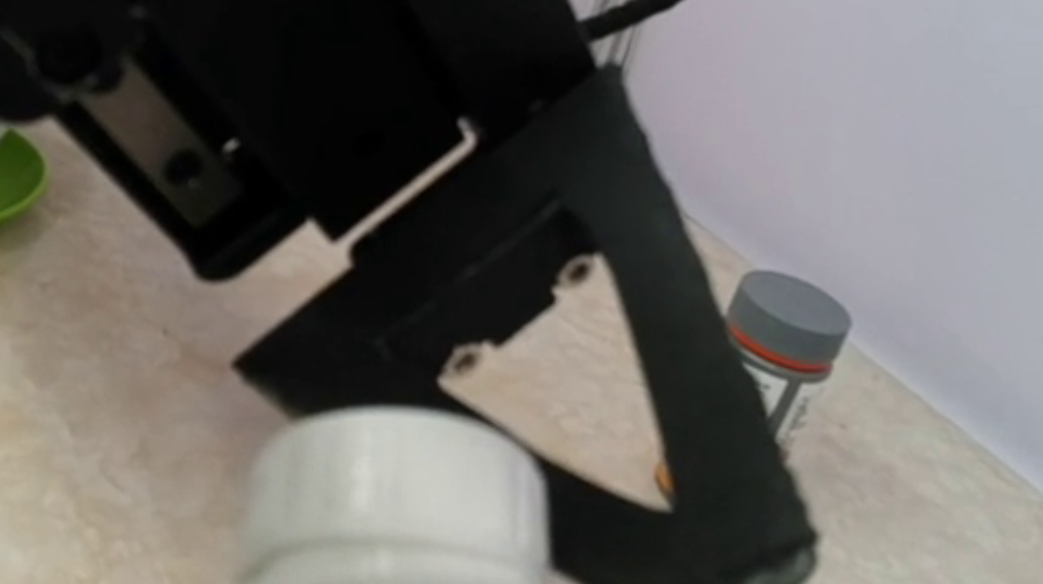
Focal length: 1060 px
If a photographer sorted just the grey cap seen at column 782, row 315 and the white pill bottle seen at column 395, row 539 into near and far layers, would the grey cap seen at column 782, row 315 go in the background or the foreground?
the background
With +z pointing forward from the camera, does the white pill bottle seen at column 395, row 539 have the lesser z coordinate compared with the grey cap seen at column 782, row 315?
yes
If you cut the photo vertically between the ribbed white cap seen at column 357, row 477 and the grey cap seen at column 782, row 315, would the grey cap seen at column 782, row 315 be on the right-hand piece?
yes
Suppose a fan blew on the grey cap seen at column 782, row 315 from the side that faces away from the centre of the picture. Which way would it get pushed, right or left?
left
